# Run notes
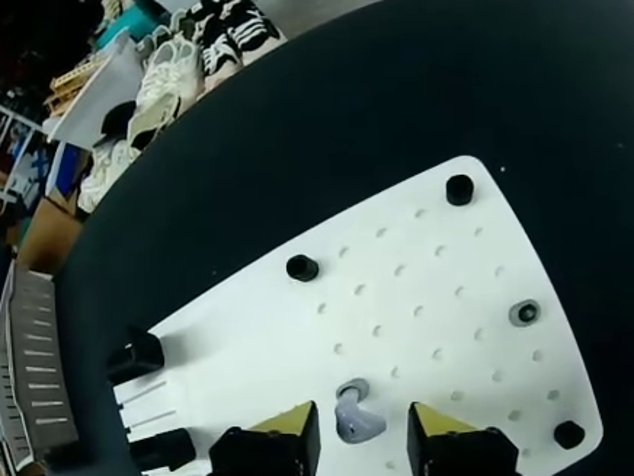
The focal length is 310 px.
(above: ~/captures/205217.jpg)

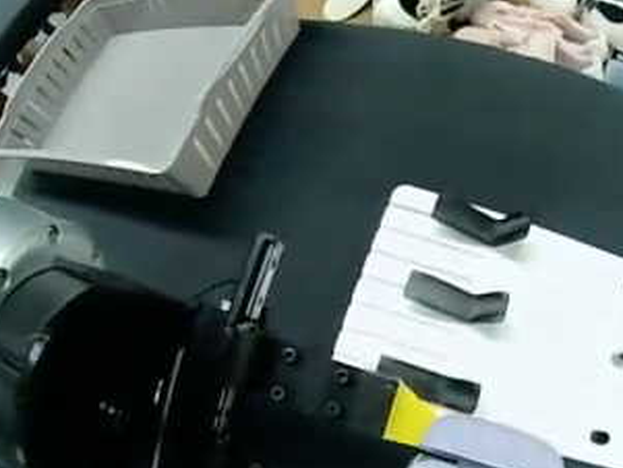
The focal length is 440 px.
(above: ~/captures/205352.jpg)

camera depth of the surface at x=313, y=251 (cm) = 34.3
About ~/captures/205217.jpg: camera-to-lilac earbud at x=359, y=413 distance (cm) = 9.3
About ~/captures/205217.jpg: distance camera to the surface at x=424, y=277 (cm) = 12.6
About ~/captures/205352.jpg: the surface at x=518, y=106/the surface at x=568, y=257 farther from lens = surface at x=518, y=106
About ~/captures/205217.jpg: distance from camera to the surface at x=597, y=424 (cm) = 7.3
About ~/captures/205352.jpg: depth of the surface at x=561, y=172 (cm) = 31.8
